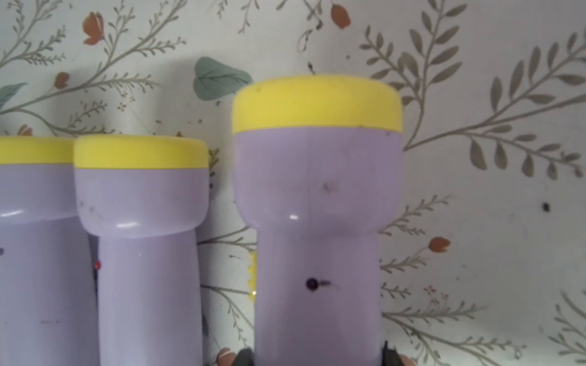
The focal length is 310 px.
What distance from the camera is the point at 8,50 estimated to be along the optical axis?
0.20 metres

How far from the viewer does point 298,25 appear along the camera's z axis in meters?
0.13

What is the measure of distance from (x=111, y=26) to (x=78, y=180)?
92mm

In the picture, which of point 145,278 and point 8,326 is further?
point 8,326

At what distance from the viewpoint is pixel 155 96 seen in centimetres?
15.7

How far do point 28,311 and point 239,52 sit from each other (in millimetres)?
137

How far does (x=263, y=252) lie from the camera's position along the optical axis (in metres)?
0.08

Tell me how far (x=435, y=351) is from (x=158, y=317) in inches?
4.09

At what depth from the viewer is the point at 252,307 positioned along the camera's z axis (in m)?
0.14

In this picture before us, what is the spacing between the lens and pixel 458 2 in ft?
0.35

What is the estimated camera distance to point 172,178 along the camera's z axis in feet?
0.37

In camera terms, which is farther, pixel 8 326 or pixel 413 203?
pixel 8 326

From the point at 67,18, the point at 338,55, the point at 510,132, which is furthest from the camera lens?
the point at 67,18

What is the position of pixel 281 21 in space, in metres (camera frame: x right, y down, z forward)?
(-0.004, -0.063, 0.132)

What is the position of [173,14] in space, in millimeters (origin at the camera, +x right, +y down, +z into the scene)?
(-55, -73, 153)

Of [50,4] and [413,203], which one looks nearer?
[413,203]

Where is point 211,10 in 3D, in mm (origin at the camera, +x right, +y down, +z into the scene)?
(-36, -72, 145)

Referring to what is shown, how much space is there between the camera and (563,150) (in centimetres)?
9.5

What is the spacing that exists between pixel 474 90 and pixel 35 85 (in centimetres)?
22.5

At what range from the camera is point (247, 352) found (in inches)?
3.59

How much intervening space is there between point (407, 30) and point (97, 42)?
155mm

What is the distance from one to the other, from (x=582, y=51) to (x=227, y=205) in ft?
0.46

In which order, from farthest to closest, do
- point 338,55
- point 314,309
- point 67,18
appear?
1. point 67,18
2. point 338,55
3. point 314,309
